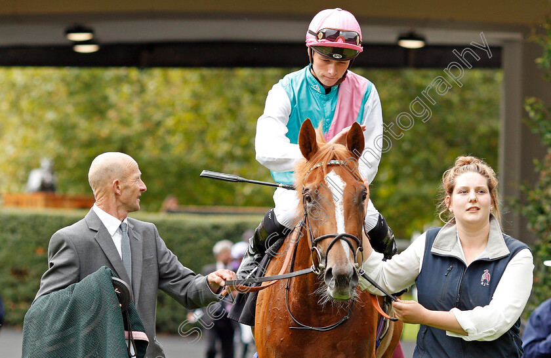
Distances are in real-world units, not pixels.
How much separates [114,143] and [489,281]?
3357 centimetres

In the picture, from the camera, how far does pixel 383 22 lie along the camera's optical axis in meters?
17.3

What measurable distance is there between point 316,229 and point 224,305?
458 inches

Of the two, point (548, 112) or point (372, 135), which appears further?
point (548, 112)

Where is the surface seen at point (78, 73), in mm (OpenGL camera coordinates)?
(-6205, 3335, -39687)

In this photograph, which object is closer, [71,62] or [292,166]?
[292,166]

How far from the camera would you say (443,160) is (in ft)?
107

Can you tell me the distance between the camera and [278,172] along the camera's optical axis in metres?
7.69

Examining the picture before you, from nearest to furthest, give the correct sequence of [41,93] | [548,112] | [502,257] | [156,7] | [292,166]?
[502,257] < [292,166] < [548,112] < [156,7] < [41,93]

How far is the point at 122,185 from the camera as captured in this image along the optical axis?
7.13 meters

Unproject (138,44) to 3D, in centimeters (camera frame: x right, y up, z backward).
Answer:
(-206, 202, -1900)

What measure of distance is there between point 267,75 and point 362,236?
95.4ft

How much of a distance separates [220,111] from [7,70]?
9.00m

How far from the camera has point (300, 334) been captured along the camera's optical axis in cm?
693

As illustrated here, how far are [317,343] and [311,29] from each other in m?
2.03

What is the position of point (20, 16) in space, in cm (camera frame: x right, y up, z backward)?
(-352, 225, -1744)

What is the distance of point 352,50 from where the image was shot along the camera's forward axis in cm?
761

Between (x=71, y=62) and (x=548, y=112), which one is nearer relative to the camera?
(x=548, y=112)

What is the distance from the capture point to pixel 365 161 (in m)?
7.23

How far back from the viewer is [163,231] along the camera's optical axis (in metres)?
28.3

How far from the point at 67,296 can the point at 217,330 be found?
12.7 m

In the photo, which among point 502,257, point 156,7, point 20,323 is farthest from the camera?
point 20,323

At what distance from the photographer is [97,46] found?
1880 cm
